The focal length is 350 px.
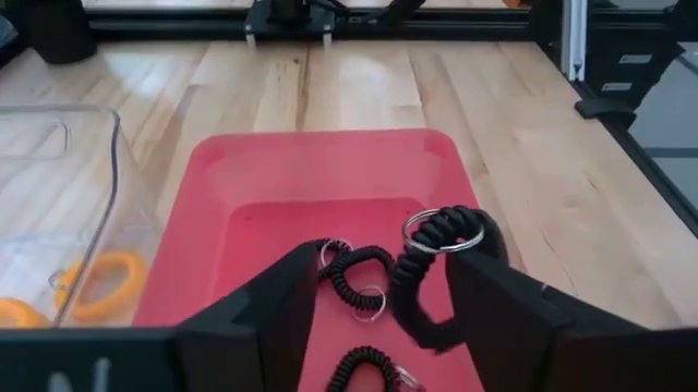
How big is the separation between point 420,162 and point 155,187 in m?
0.24

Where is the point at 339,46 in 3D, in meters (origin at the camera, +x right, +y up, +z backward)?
(-0.018, 0.222, -0.510)

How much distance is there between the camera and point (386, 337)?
0.766 ft

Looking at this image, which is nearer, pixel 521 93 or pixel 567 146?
pixel 567 146

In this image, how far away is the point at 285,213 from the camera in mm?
301

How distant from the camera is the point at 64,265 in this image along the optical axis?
26.4 centimetres

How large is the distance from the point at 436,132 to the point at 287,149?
0.12m

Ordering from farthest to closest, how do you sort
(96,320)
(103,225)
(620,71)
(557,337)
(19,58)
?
(620,71)
(19,58)
(103,225)
(96,320)
(557,337)

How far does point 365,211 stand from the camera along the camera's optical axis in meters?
0.30

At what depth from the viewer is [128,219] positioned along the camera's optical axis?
0.30 metres

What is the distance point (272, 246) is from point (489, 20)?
1.622ft

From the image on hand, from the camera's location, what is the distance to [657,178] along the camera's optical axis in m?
0.34

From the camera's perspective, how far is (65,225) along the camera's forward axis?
289 mm

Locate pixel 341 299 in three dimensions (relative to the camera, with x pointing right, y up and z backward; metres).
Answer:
(-0.007, -0.070, -0.246)

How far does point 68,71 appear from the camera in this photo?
449 millimetres

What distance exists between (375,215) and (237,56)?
0.33m

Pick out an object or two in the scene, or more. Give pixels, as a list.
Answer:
- black keychain [449, 245]

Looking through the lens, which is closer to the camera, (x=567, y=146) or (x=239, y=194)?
(x=239, y=194)
